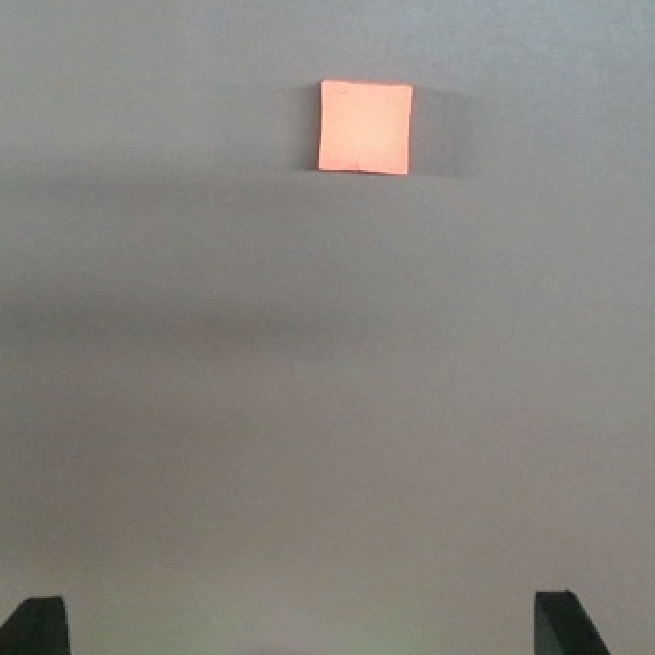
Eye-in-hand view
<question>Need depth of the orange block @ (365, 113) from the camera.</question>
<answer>roughly 21.1 in</answer>
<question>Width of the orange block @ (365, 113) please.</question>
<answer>roughly 2.3 in</answer>
